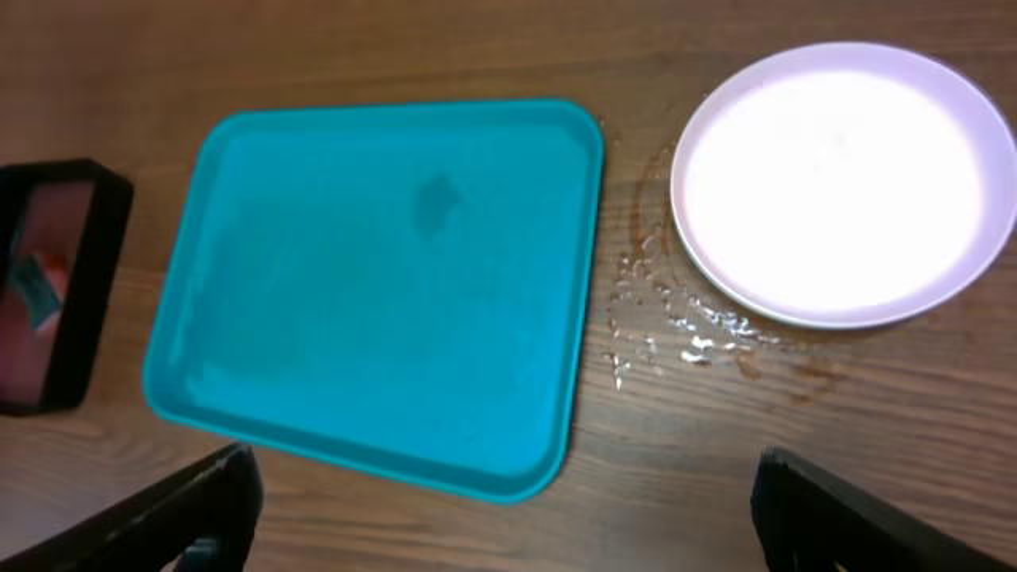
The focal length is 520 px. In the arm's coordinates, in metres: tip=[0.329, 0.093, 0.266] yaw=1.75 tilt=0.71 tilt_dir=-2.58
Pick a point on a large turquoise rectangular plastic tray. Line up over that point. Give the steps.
Large turquoise rectangular plastic tray: at (382, 270)
Where the gripper would land: (628, 422)
Offset right in the image: about -0.198 m
Offset up in the image: about 0.120 m
Image right, in the arm's axes = (cos(yaw), sin(yaw)) = (cos(1.75), sin(1.75)) = (-0.178, 0.984)
Image up, in the arm's axes = (-sin(yaw), cos(yaw)) = (-0.984, -0.178)
Move = offset right * image right + offset up * image up = -0.198 * (-0.178, 0.984) + 0.120 * (-0.984, -0.178) = (-0.083, -0.216) m
New position = tip + move = (0.329, 0.093) + (-0.083, -0.216) = (0.246, -0.123) m
Length of the move = sqrt((-0.083)^2 + (-0.216)^2) = 0.231 m
Lined up already (within 0.02 m)? 0.231 >= 0.02, so no
